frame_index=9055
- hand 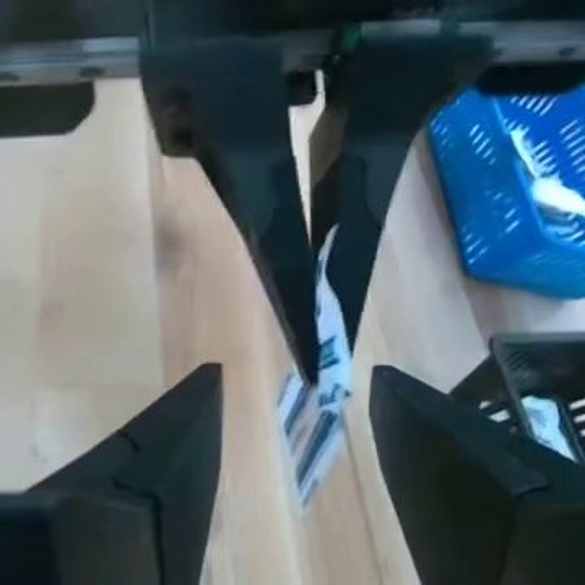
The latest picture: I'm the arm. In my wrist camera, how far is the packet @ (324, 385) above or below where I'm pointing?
down by 0.5 cm
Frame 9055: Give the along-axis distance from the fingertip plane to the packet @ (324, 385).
0.8 cm
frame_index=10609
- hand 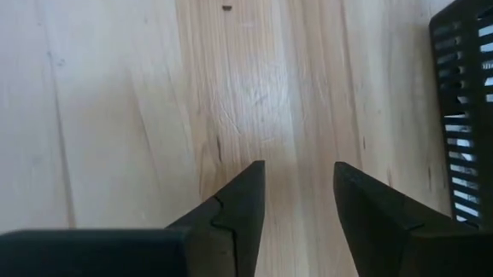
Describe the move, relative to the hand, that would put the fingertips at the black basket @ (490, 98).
right by 7.4 cm / up by 2.8 cm / forward by 0.8 cm
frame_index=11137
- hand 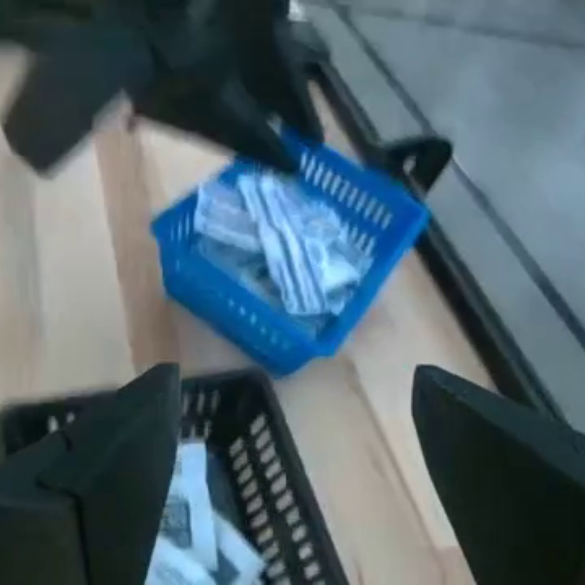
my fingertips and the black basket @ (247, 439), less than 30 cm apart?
yes
